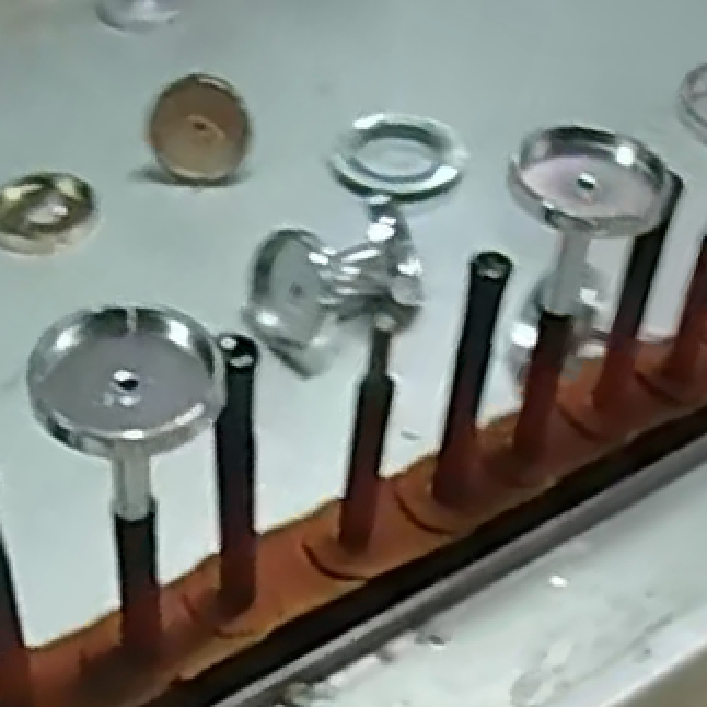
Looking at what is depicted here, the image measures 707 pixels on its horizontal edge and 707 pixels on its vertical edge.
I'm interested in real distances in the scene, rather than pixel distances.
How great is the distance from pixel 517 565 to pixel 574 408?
0.302 ft

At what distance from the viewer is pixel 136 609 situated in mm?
572

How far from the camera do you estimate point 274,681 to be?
0.589 meters

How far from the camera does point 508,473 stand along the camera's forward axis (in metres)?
0.656

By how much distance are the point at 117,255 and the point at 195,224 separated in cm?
5.2

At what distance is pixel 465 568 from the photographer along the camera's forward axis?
0.634 m

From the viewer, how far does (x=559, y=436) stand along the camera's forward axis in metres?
0.672

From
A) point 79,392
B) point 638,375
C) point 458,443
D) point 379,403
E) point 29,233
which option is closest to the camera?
point 79,392

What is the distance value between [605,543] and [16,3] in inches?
24.19

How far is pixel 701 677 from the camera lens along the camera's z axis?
0.494 m

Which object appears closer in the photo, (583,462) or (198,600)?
(198,600)

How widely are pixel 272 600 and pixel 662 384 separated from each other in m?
0.229

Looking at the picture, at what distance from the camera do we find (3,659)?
1.809 feet

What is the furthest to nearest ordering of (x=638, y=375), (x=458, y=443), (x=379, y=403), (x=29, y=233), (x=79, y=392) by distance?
(x=29, y=233), (x=638, y=375), (x=458, y=443), (x=379, y=403), (x=79, y=392)

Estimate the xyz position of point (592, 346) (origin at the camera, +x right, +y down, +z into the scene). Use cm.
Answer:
(11.7, -0.3, 67.7)

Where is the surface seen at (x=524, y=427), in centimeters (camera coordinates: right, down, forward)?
(8.0, 3.5, 64.8)

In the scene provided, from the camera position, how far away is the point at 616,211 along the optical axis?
0.547m

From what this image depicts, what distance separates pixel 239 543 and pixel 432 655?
0.101 metres

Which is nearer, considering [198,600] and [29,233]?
[198,600]

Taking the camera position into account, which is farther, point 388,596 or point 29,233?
point 29,233

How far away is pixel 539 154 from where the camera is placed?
0.558m

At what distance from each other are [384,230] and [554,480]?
16.8 centimetres

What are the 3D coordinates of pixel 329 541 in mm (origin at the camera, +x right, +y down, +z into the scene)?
(-11, 86, 628)
